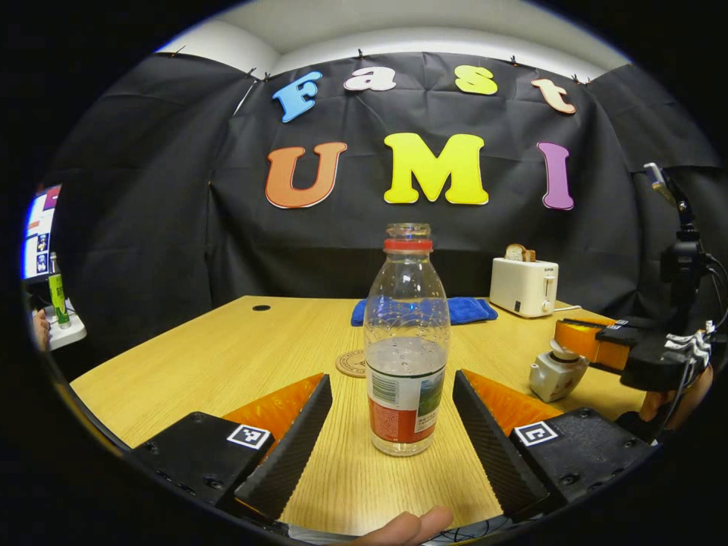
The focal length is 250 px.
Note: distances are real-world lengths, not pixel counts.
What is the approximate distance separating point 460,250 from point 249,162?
2.771 ft

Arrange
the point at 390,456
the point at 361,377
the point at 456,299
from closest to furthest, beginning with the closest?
the point at 390,456
the point at 361,377
the point at 456,299

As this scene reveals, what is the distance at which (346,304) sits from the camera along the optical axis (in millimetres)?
670

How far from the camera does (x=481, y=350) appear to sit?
35.1cm

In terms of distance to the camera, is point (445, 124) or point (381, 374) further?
point (445, 124)

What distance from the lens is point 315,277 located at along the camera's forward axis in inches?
29.85

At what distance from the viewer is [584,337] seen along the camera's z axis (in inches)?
5.61

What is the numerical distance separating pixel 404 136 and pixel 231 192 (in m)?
0.653

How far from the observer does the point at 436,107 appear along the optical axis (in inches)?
25.04

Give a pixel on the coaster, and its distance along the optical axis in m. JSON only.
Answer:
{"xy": [352, 364], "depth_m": 0.333}

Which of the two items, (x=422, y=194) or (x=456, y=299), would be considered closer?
(x=456, y=299)

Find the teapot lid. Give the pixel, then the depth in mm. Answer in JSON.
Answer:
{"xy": [563, 353], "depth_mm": 173}

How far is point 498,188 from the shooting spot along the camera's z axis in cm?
61.8

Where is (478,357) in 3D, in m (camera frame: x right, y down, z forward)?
(0.180, 0.155, 0.329)

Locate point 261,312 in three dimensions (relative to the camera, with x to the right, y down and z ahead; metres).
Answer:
(-0.279, 0.116, 0.596)

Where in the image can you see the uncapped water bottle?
(406, 341)

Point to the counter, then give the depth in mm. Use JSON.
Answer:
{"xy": [230, 356], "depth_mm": 341}

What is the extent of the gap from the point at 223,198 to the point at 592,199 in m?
1.361

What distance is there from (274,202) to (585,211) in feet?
3.577

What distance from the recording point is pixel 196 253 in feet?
2.367

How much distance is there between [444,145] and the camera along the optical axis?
2.099ft
